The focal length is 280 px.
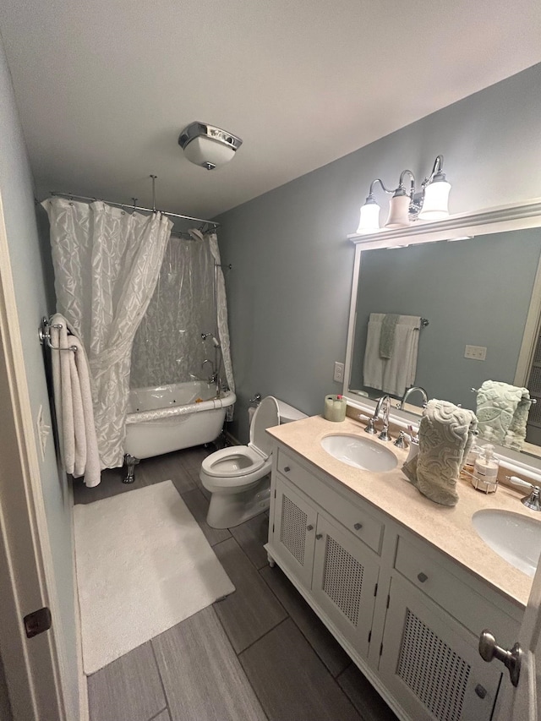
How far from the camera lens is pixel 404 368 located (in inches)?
60.7

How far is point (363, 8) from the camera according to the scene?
2.87 ft

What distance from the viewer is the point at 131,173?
2.06m

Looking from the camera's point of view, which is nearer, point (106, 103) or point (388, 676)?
point (388, 676)

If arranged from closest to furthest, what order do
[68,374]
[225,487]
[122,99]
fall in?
[122,99] < [68,374] < [225,487]

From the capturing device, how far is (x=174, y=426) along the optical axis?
261cm

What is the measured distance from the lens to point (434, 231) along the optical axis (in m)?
1.36

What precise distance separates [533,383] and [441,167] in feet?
3.31

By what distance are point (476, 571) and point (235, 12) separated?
1812 mm

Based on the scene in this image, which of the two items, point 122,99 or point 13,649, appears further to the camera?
point 122,99

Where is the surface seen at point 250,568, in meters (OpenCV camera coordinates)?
(-0.12, 1.26, 1.71)

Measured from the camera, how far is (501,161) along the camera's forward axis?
113 cm

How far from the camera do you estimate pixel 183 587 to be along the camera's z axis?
159 centimetres

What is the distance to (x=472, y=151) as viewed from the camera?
1.21 m

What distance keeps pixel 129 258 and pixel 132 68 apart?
125 centimetres

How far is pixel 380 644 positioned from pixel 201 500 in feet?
5.07

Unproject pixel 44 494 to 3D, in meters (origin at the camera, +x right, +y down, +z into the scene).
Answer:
(-0.69, 0.41, 0.87)

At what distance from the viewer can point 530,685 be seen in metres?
0.48

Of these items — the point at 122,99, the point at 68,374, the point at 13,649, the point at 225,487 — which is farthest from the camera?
the point at 225,487

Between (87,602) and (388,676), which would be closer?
(388,676)

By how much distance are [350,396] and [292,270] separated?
103 cm

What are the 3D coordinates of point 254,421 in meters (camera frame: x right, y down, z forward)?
(-0.13, 0.51, 2.37)

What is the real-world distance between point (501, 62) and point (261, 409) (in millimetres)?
2166
